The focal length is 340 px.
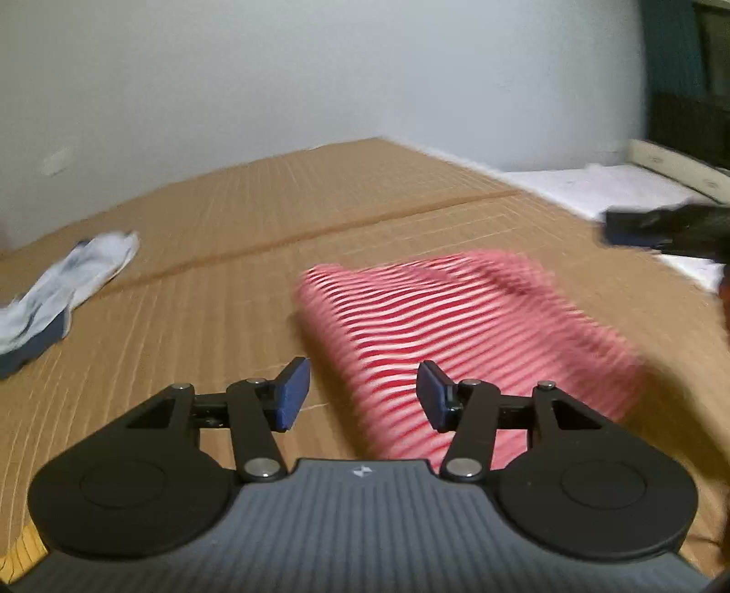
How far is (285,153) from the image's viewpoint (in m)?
1.345

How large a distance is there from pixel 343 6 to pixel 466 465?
5.297ft

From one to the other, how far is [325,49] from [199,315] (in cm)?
128.5

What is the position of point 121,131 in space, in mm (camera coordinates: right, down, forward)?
(-1015, -687, 1031)

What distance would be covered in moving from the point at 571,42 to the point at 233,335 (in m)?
2.437

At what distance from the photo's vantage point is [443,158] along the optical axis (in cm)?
93.3

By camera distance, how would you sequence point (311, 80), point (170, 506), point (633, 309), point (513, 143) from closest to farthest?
point (170, 506) < point (633, 309) < point (311, 80) < point (513, 143)

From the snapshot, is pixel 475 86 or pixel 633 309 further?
pixel 475 86

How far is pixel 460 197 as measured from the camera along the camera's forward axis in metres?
0.664

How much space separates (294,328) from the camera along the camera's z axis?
1.253 ft

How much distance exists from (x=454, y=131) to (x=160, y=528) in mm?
1777

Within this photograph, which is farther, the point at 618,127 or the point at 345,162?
the point at 618,127

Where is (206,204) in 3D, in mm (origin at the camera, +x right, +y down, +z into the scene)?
(-429, -250, 834)

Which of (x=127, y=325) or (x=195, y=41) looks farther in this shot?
(x=195, y=41)

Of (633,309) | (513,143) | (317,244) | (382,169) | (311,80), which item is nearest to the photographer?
(633,309)

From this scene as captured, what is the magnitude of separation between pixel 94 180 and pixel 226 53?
78.3 cm

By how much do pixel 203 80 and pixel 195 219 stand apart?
2.607ft

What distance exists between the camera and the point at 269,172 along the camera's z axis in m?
1.025

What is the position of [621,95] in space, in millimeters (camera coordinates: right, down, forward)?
(1955, -1539, 1709)

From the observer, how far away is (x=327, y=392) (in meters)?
0.299

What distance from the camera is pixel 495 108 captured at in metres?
1.518

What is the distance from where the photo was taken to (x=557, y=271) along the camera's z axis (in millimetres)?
422

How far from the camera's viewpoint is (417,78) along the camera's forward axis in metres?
1.332
